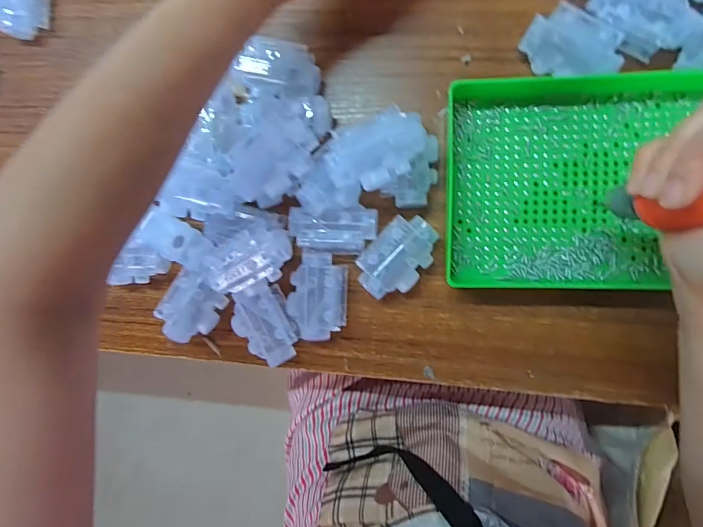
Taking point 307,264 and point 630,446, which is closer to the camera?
point 307,264

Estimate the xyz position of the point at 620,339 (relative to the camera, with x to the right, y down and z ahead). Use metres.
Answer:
(0.209, 0.059, 0.313)

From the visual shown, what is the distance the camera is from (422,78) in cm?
32.9

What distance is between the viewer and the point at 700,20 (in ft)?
0.941

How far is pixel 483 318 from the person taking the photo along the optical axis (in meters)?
0.331

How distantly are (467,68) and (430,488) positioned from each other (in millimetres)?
363

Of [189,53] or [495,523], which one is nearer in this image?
[189,53]

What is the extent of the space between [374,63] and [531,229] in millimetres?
185

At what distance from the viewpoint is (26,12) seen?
0.348 metres

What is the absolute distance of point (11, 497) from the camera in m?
0.154

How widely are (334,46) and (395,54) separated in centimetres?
5.1

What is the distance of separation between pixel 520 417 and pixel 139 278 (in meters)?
0.406

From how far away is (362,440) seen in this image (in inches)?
16.80

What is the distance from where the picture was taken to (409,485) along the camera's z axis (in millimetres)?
376

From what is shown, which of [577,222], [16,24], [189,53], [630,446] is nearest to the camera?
[189,53]

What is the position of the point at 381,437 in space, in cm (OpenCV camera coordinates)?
(3.1, 18.2, 42.2)

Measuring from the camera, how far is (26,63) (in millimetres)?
375

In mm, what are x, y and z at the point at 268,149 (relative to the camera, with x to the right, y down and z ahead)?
(-59, -81, 288)

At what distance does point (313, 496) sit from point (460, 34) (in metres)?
0.453

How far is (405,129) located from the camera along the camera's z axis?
0.284m

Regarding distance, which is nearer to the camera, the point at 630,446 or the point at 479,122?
the point at 479,122

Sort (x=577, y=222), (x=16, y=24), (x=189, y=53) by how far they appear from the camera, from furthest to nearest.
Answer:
(x=16, y=24)
(x=577, y=222)
(x=189, y=53)

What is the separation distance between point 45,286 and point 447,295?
0.265 meters
